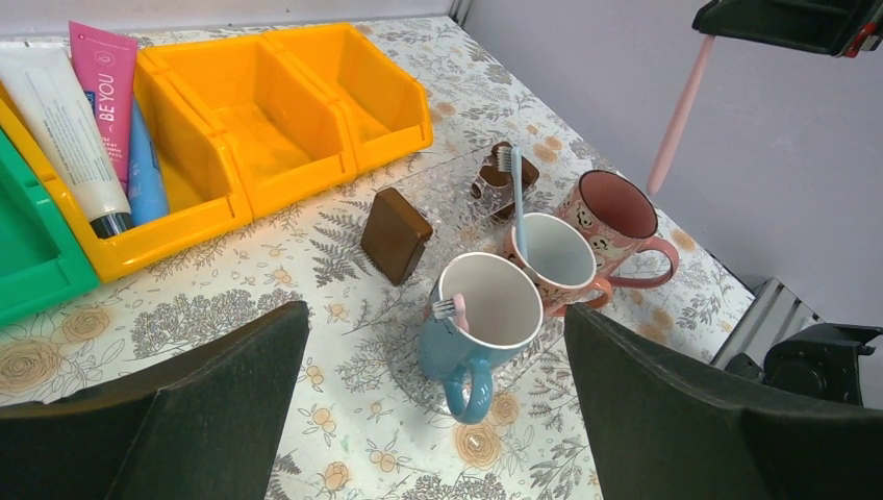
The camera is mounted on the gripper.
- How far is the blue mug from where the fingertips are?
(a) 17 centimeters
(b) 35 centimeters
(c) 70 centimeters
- a
